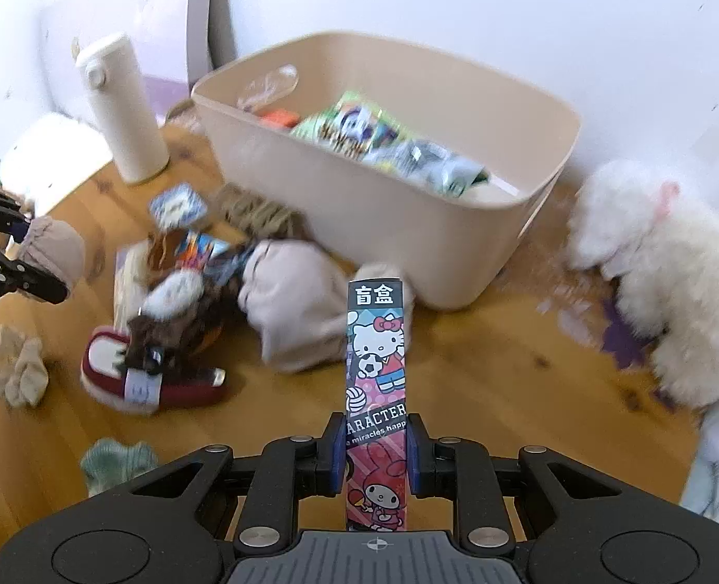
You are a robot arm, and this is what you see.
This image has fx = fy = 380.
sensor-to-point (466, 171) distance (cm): 24
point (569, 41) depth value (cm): 26
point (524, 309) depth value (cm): 29
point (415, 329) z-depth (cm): 28
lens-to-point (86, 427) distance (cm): 22
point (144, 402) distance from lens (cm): 21
